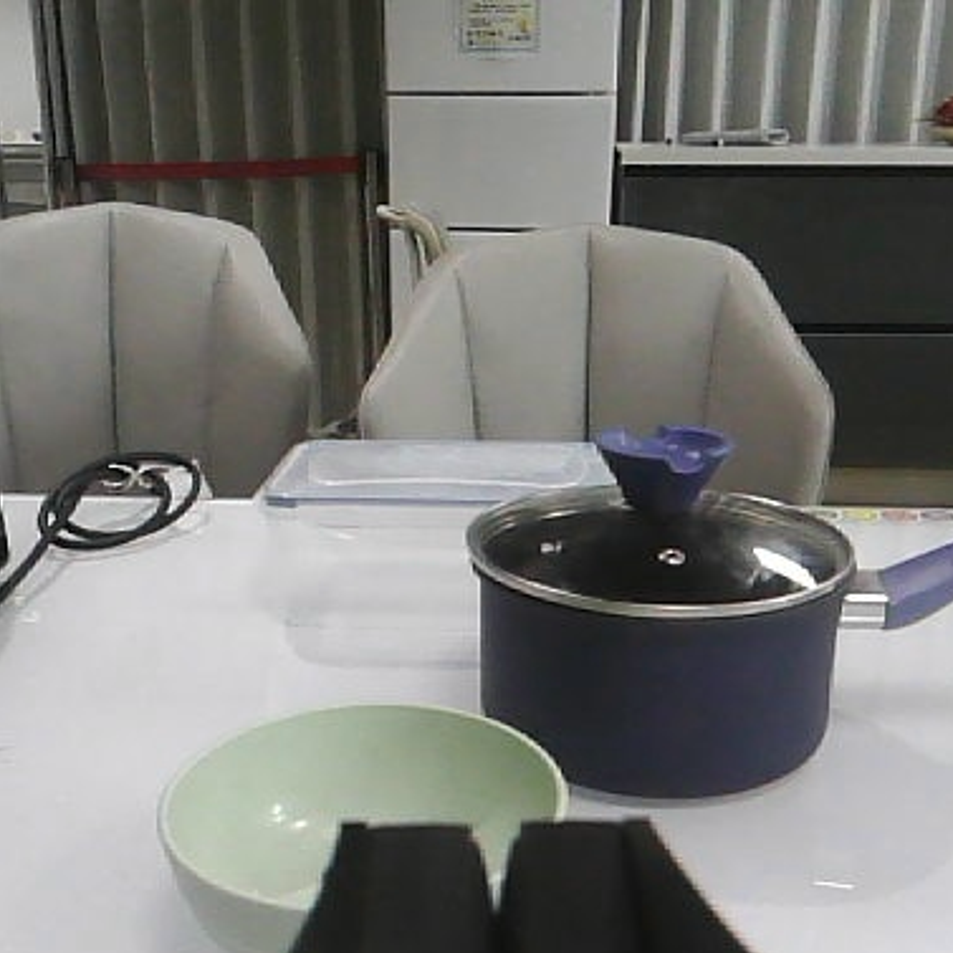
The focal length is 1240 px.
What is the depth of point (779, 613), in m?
0.50
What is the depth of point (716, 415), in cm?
132.6
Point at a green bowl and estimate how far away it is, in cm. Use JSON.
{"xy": [254, 815], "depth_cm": 46.7}
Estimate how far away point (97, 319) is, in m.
1.59
